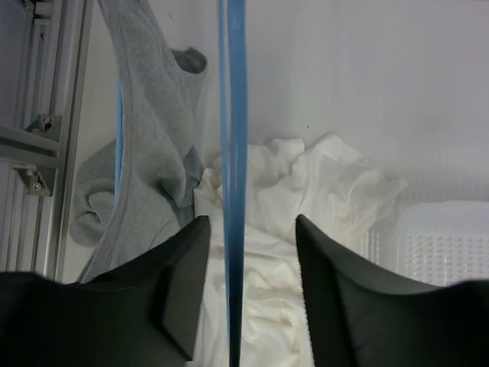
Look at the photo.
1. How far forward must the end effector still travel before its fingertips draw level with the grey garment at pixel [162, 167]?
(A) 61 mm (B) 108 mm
B
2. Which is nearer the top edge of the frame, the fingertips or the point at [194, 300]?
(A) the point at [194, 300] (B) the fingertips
B
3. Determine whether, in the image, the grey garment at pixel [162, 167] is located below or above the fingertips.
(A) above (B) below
A
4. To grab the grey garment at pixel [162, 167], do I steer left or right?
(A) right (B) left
B
